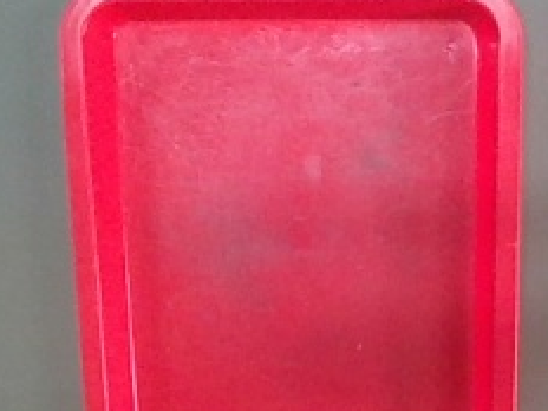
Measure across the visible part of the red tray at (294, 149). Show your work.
Real size ≈ 26.2 cm
Edge pixels: (76, 250), (517, 246)
Size in the image = √((517 - 76)² + (250 - 246)²) = 441 px
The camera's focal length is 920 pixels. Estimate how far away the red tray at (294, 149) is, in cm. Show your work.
Distance = focal length × real size / size in the image = 920 × 26.2 / 441 = 54.7 cm
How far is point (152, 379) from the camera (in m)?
0.585
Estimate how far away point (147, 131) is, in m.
0.555
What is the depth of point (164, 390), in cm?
58.6
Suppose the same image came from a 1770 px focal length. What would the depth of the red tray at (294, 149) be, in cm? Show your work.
Distance = focal length × real size / size in the image = 1770 × 26.2 / 441 = 105.2 cm
